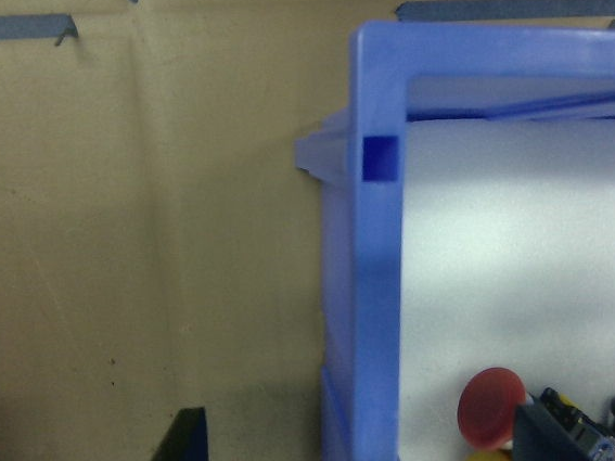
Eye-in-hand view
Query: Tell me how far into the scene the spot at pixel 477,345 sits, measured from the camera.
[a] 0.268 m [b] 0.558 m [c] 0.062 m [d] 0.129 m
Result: a
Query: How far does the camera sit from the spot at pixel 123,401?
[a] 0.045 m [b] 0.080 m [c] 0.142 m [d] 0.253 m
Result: d
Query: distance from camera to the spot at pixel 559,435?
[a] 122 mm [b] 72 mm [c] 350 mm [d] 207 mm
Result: a
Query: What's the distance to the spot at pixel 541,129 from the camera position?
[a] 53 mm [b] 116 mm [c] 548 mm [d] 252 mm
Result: d
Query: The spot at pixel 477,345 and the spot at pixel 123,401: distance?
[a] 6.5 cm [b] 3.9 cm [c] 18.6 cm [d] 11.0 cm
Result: c
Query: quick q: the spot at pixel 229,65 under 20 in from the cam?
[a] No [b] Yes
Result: b
